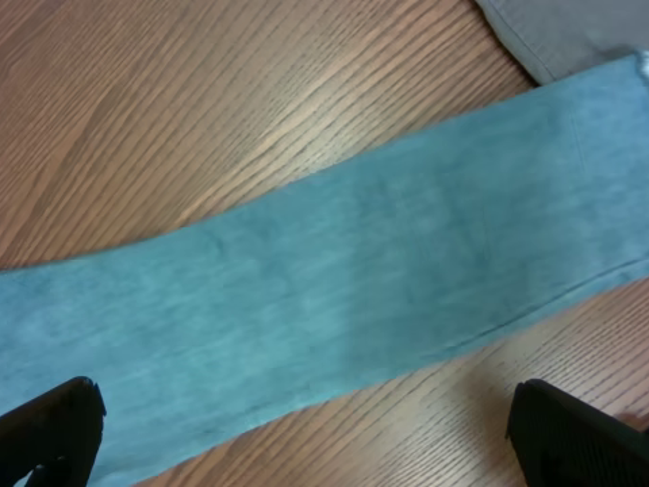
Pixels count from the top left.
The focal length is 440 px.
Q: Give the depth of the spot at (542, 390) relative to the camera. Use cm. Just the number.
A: 8.7
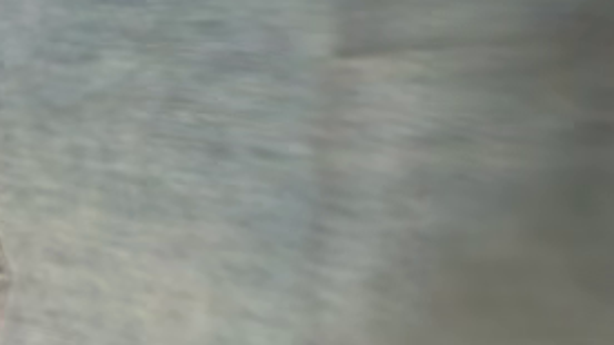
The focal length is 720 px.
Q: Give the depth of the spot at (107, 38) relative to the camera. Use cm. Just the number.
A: 25.1
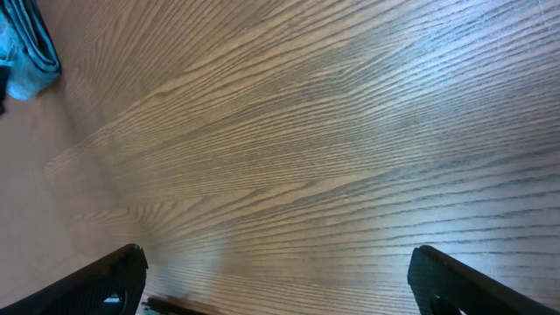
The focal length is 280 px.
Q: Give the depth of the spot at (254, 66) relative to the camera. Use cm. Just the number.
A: 28.9
